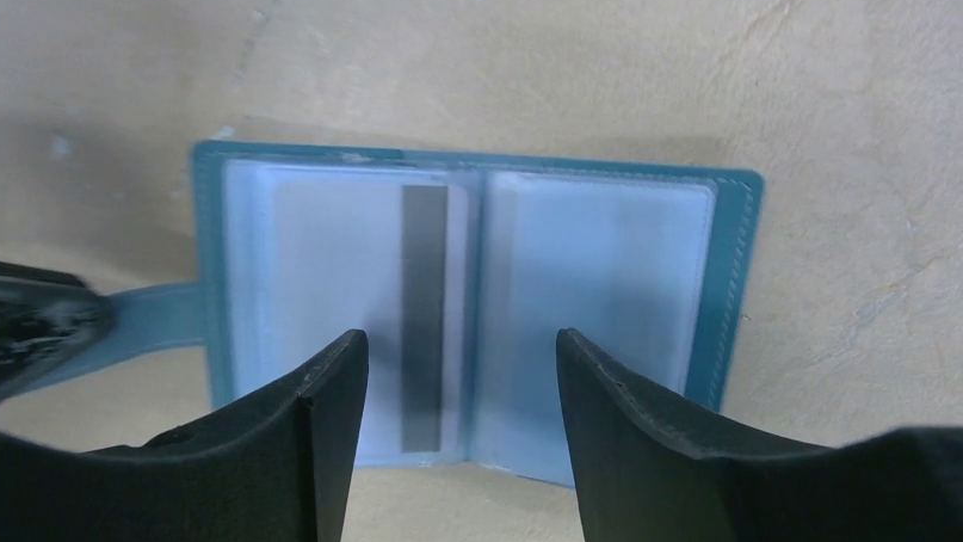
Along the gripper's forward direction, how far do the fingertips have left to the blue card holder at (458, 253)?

About 2.5 cm, forward only.

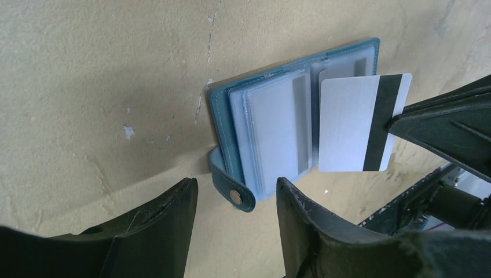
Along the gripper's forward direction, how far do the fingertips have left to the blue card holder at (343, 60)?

About 9.5 cm, forward only.

